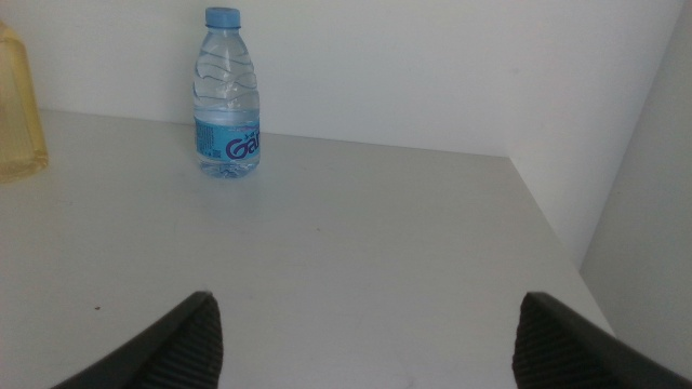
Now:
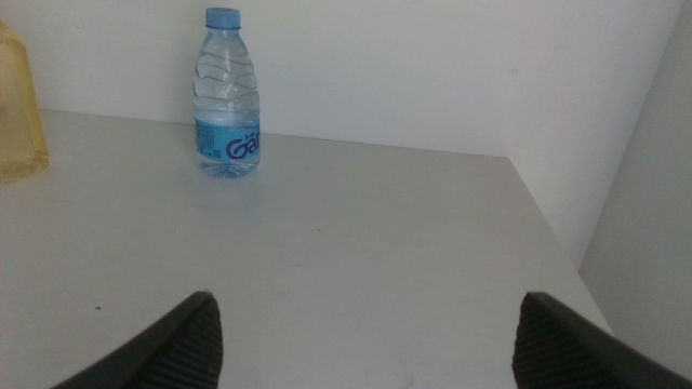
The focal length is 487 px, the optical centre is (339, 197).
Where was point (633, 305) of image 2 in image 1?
[633, 305]
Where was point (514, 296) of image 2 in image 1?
[514, 296]
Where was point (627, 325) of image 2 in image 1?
[628, 325]
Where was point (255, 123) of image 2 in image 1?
[255, 123]
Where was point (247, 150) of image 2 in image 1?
[246, 150]
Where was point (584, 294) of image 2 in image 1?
[585, 294]
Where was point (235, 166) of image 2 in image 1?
[234, 166]
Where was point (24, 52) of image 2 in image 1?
[23, 52]
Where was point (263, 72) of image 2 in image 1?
[263, 72]
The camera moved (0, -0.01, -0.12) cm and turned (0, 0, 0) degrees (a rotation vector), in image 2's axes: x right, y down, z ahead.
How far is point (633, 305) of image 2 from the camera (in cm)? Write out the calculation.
In image 1: (633, 305)
Lens distortion: small
Corrected for the turn = (633, 305) rotated by (0, 0, 0) degrees = (633, 305)
Parallax in x = 633 − 633 = 0 px, too small to triangulate
Estimated depth ≈ 60.7 cm
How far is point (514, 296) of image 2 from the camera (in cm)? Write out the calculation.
In image 1: (514, 296)
Lens distortion: small
Corrected for the turn = (514, 296) rotated by (0, 0, 0) degrees = (514, 296)
Parallax in x = 514 − 514 = 0 px, too small to triangulate
Estimated depth ≈ 38.2 cm
